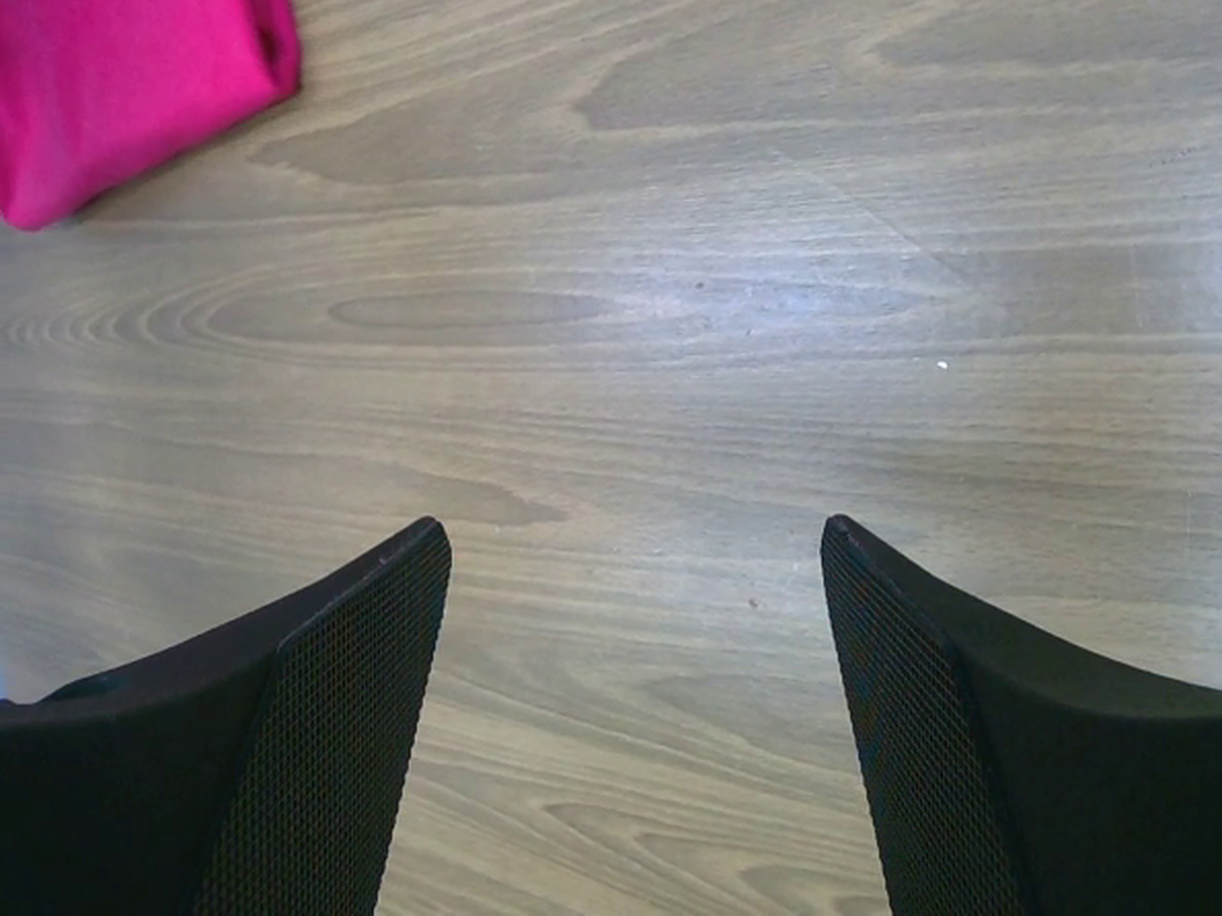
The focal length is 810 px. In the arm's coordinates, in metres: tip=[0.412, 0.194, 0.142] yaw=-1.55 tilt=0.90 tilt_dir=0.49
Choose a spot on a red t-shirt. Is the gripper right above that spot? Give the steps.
Red t-shirt: pixel (126, 56)
Going straight down, the gripper lands at: (841, 452)
Error right in the picture: about -0.343 m
Error up in the picture: about 0.178 m
Picture right, in the arm's axes = (cos(yaw), sin(yaw)) = (cos(-1.55), sin(-1.55)) = (0.021, -1.000)
Picture up, in the arm's axes = (-sin(yaw), cos(yaw)) = (1.000, 0.021)
Move = error right * picture right + error up * picture up = -0.343 * (0.021, -1.000) + 0.178 * (1.000, 0.021) = (0.171, 0.347) m
New position = tip + move = (0.412, 0.194) + (0.171, 0.347) = (0.583, 0.541) m
Distance to move = sqrt(0.171^2 + 0.347^2) = 0.387 m
Lined up (within 0.02 m)? 0.387 >= 0.02, so no
